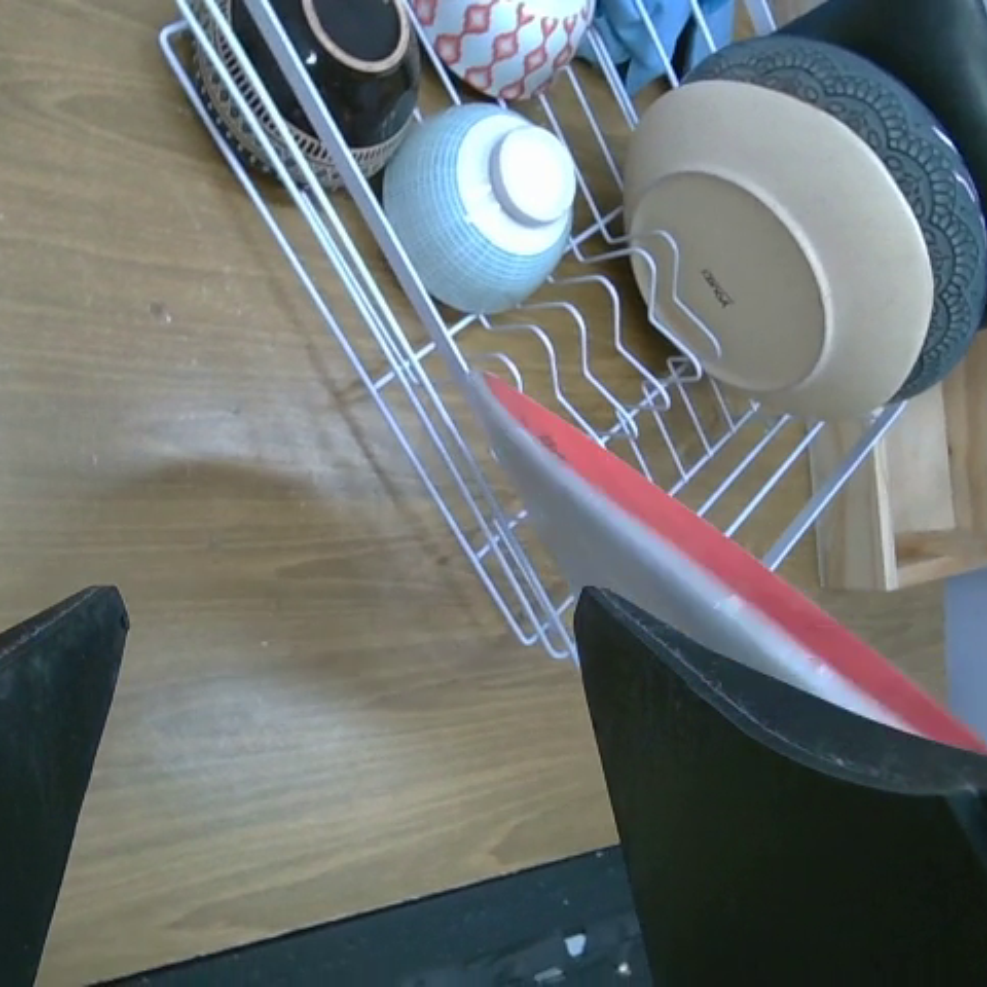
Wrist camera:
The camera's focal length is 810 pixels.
[request] If this image were split down the middle into two tiles, which tile would hold the round plate at (x=784, y=227), left or right?
A. right
B. left
[reply] A
[request] To drag the round plate at (x=784, y=227) toward the middle of the image, which side of it do you hold, left or right?
A. right
B. left
[reply] B
